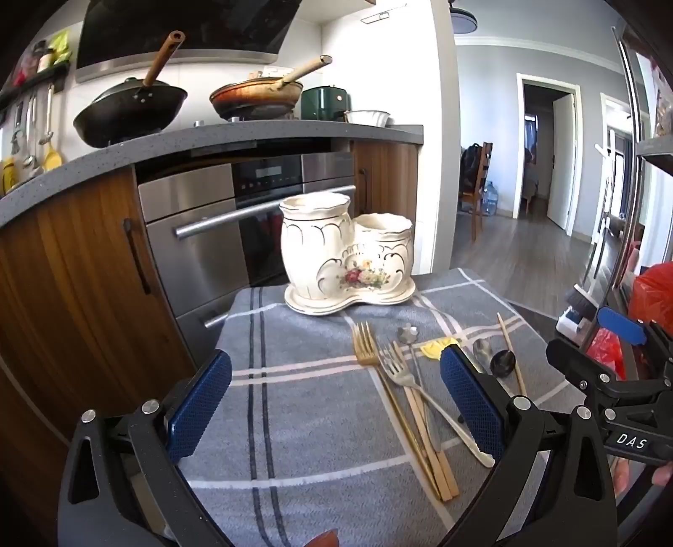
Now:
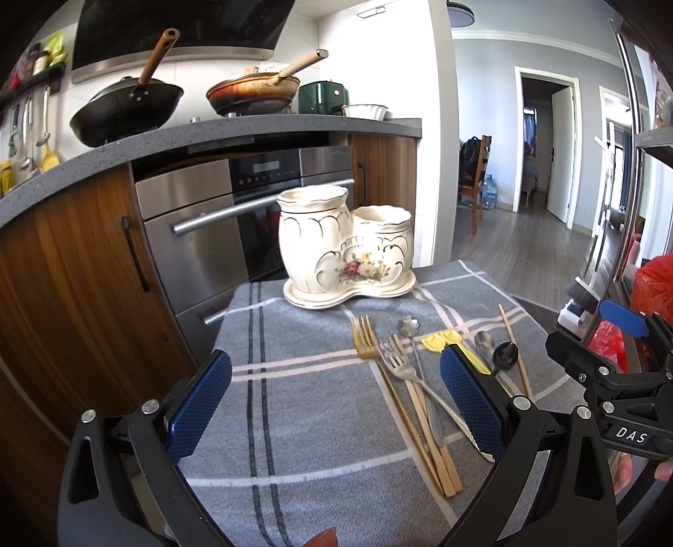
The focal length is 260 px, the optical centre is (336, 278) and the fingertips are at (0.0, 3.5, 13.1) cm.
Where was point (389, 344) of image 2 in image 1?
[388, 350]
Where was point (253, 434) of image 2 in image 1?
[254, 438]
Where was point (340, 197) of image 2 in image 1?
[342, 206]
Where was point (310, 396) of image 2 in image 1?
[310, 401]
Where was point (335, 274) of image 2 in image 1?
[336, 281]
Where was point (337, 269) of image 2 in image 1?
[338, 276]
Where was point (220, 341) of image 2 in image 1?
[221, 346]
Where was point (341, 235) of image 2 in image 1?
[343, 243]
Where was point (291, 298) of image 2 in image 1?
[292, 304]
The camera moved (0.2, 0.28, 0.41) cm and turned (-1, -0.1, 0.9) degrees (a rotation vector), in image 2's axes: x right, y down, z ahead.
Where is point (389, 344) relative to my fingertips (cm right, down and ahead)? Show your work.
In image 1: (388, 350)
Lens distortion: small
With the camera's turn undone = (388, 350) rotated by (1, 0.1, -0.9) degrees = (389, 344)
Parallax in x = 389 − 389 = 0 px, too small to triangulate
Depth ≈ 28.4 cm
Right of the camera ≈ 6.0 cm
Down from the camera ≈ 7.5 cm
From the fingertips = (right, down, depth) − fingertips = (6.0, 7.5, 28.4) − (0.0, 3.5, 13.1) = (6.0, 4.0, 15.3) cm
Between the fingers? no
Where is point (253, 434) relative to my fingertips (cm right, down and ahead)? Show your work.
In image 1: (254, 438)
Lens distortion: too large to triangulate
Depth ≈ 18.7 cm
Right of the camera ≈ -7.2 cm
Down from the camera ≈ 13.6 cm
From the fingertips = (right, down, depth) − fingertips = (-7.2, 13.6, 18.7) − (0.0, 3.5, 13.1) = (-7.2, 10.1, 5.6) cm
Between the fingers? no
